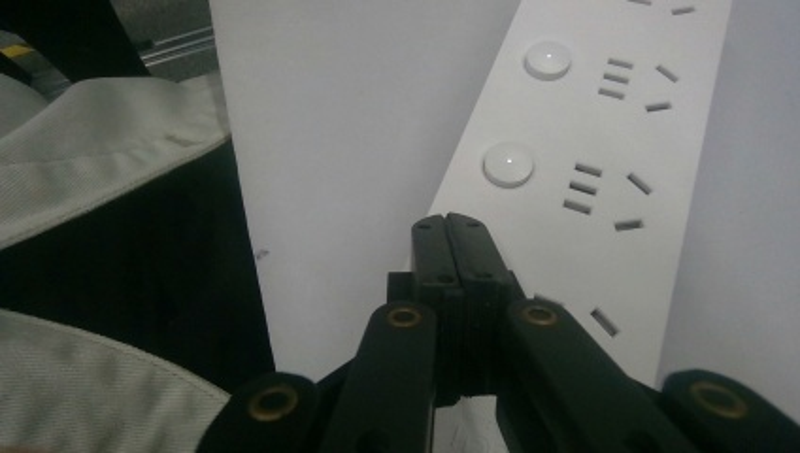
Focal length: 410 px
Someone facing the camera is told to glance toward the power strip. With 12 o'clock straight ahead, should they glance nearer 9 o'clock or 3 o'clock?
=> 9 o'clock
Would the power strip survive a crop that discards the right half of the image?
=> no
